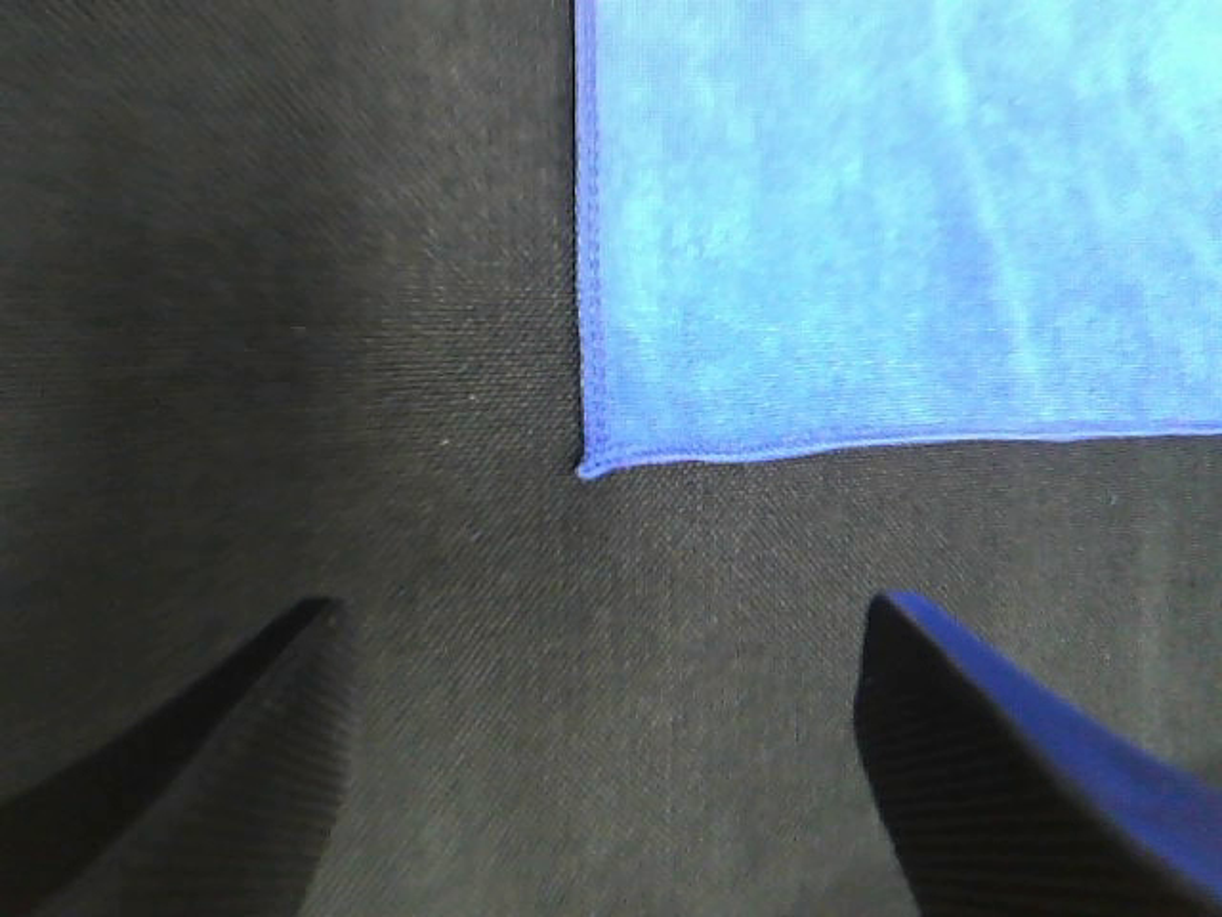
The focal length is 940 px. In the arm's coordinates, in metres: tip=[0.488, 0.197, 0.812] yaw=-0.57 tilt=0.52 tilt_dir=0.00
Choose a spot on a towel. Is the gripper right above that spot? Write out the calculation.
Towel: pixel (875, 220)
Spot straight below the gripper: (426, 533)
Gap right in the picture ~ 0.123 m
Gap up in the picture ~ 0.073 m
Picture right, in the arm's axes = (cos(yaw), sin(yaw)) = (cos(-0.57), sin(-0.57)) = (0.842, -0.540)
Picture up, in the arm's axes = (-sin(yaw), cos(yaw)) = (0.540, 0.842)
Move = gap right * picture right + gap up * picture up = 0.123 * (0.842, -0.540) + 0.073 * (0.540, 0.842) = (0.143, -0.005) m
Target = tip + move = (0.488, 0.197) + (0.143, -0.005) = (0.631, 0.192) m
Length of the move = sqrt(0.143**2 + (-0.005)**2) = 0.143 m
Lined up (within 0.02 m)? 0.143 >= 0.02, so no
